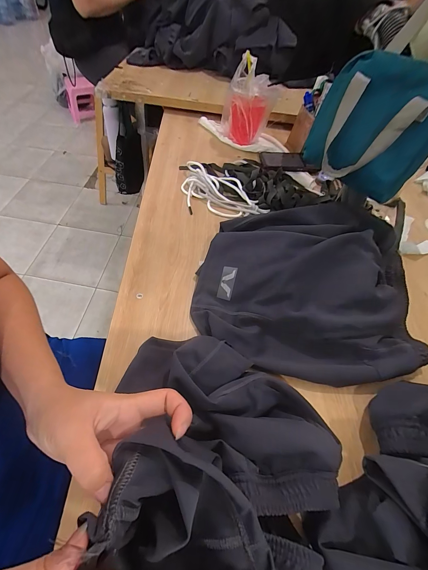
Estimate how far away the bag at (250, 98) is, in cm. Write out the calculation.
Endpoints: (257, 60), (224, 133)
Physical size ≈ 22.5 cm
Apparent size = sqrt((257 - 224)^2 + (133 - 60)^2) = 80 px
Focal length ≈ 260 px
Distance = focal length * physical size / apparent size = 260 * 22.5 / 80 = 73.1 cm
